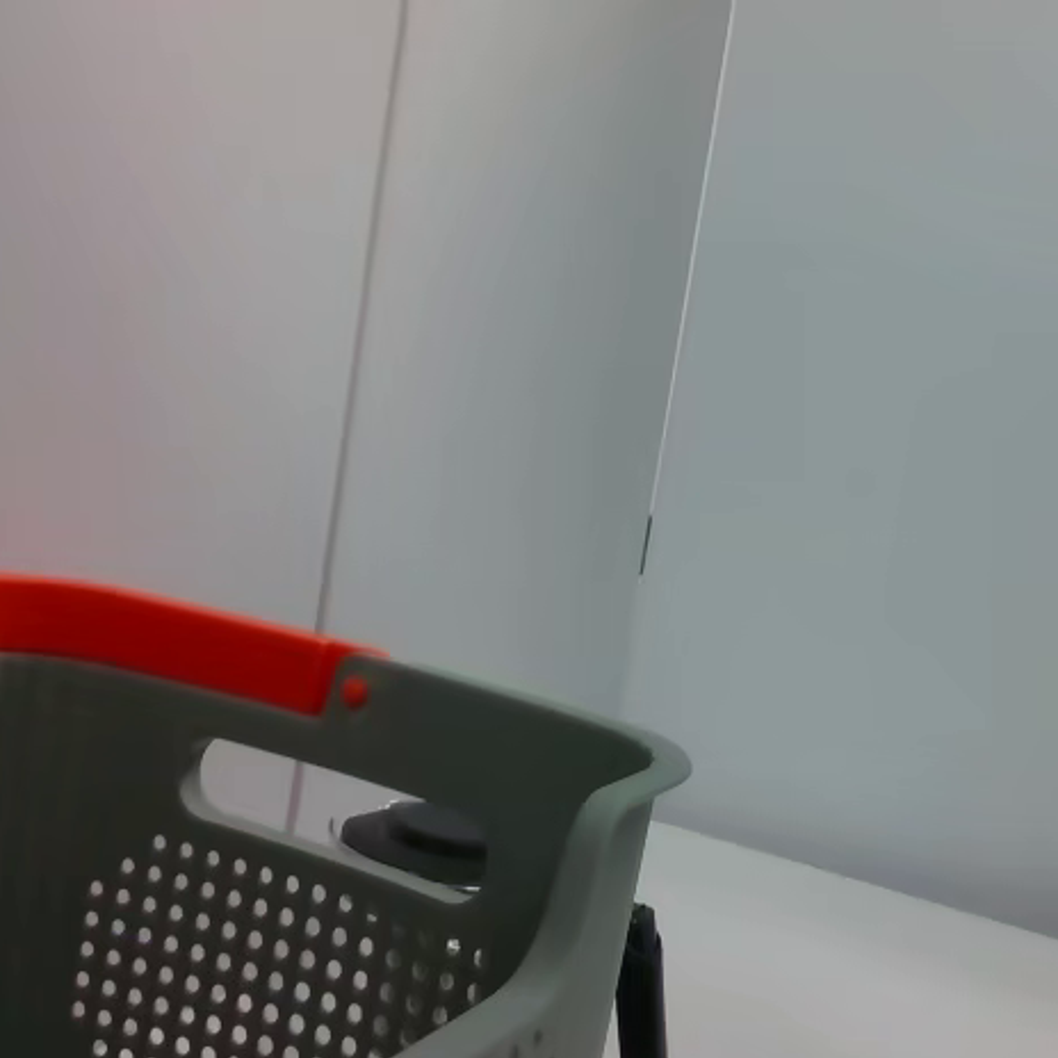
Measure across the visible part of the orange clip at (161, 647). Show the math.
Real span ≈ 2.4 cm
Edge pixels: (156, 675), (170, 601)
Span in the image = √((170 − 156)² + (675 − 601)²) = 75 px
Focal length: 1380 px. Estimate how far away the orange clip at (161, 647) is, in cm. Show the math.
Distance from the camera = focal length × real span / span in the image = 1380 × 2.4 / 75 = 44.2 cm
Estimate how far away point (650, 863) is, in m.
0.883
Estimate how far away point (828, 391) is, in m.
0.925
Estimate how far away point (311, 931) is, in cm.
42.2
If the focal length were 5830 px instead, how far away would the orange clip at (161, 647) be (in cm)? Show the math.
Distance from the camera = focal length × real span / span in the image = 5830 × 2.4 / 75 = 186.6 cm
